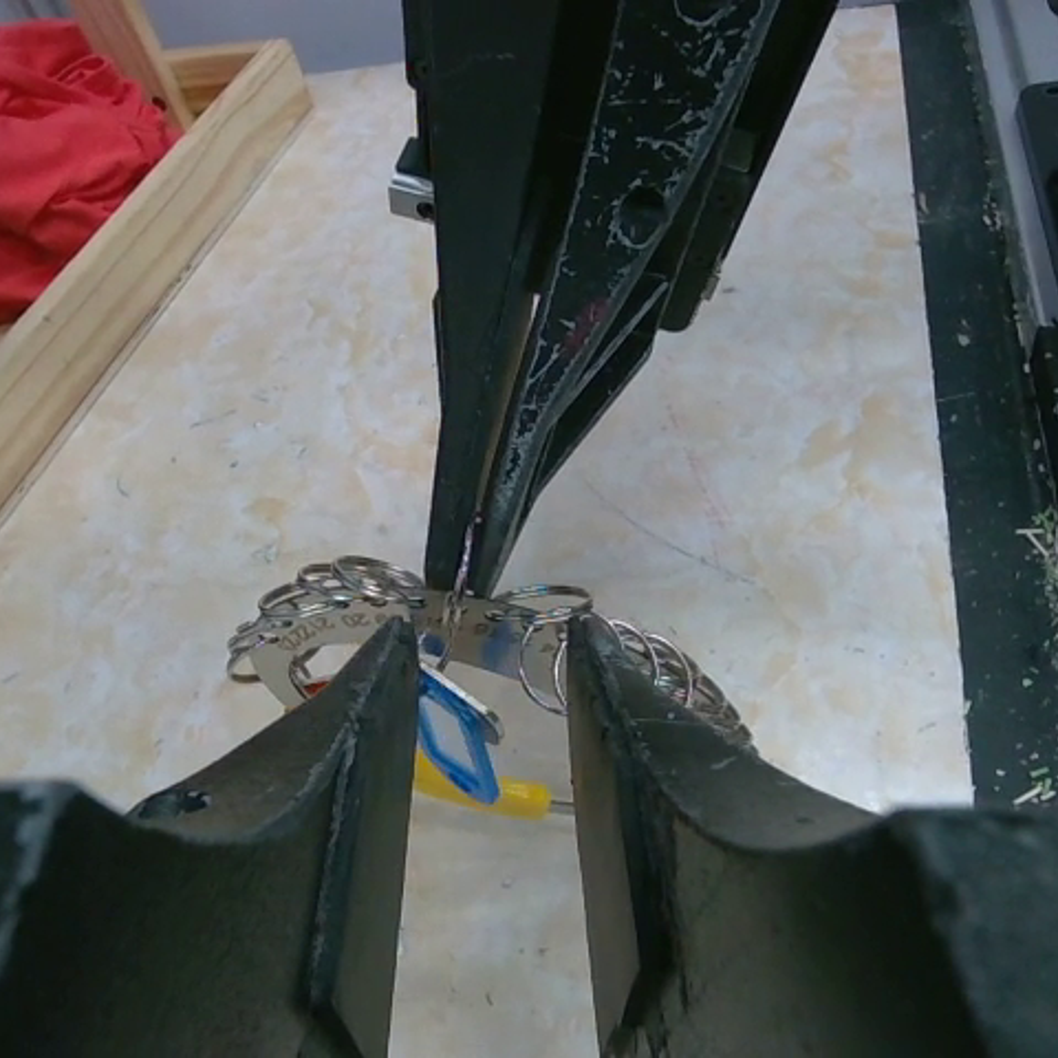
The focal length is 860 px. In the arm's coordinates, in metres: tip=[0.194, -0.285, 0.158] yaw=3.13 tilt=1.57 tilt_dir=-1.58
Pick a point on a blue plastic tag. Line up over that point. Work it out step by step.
Blue plastic tag: at (468, 770)
Spot straight below the gripper: (620, 896)
Gap right in the picture ~ -0.018 m
Gap up in the picture ~ -0.002 m
Picture right, in the arm's axes = (cos(yaw), sin(yaw)) = (cos(3.13), sin(3.13)) = (-1.000, 0.012)
Picture up, in the arm's axes = (-sin(yaw), cos(yaw)) = (-0.012, -1.000)
Move = gap right * picture right + gap up * picture up = -0.018 * (-1.000, 0.012) + (-0.002) * (-0.012, -1.000) = (0.018, 0.002) m
Goal = tip + move = (0.194, -0.285) + (0.018, 0.002) = (0.212, -0.283) m
Distance to move = sqrt(0.018**2 + 0.002**2) = 0.018 m
Lined up before the move (within 0.02 m)? 0.018 < 0.02, so yes
